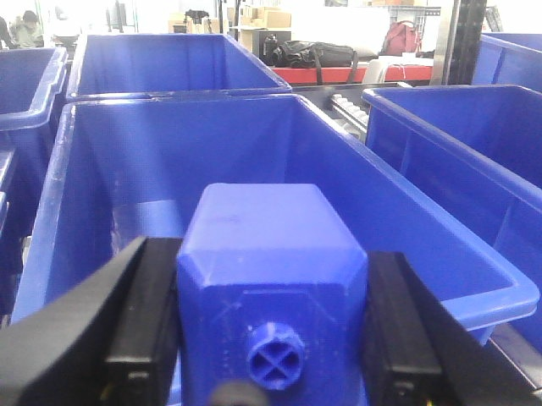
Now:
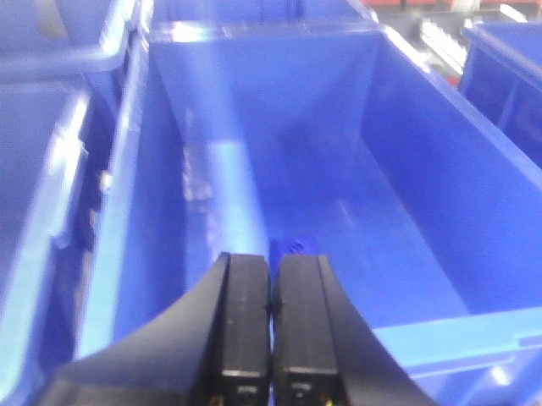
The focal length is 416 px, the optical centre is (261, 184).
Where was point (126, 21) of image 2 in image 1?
[52, 86]
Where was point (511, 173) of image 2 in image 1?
[412, 207]
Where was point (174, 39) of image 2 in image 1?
[100, 102]
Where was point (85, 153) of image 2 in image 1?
[7, 204]
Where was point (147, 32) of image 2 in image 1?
[74, 96]
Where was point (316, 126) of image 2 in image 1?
[243, 182]
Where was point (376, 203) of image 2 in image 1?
hidden
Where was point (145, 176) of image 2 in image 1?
[70, 228]
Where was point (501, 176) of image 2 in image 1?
[404, 210]
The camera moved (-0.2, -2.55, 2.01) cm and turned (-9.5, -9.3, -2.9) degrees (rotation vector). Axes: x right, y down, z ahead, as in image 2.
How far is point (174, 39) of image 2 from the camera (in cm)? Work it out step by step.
In image 1: (100, 102)
Lens distortion: small
With the camera's turn undone = (100, 102) rotated by (9.5, 9.3, 2.9) degrees = (174, 26)
Shift in y = 26 − 39 = -13 px
Pixels from centre = 26 − 184 = -158 px
Depth = (focal length × move down − pixels from centre × move ahead) / shift = (416 × (-2.55) − (-158) × 2.01) / (-13) = (-1060.8 − (-317.58)) / (-13) = -743.22 / (-13) = 57.2 cm
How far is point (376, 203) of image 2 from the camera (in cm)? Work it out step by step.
In image 1: hidden, so can't triangulate
Depth ≈ 56.2 cm
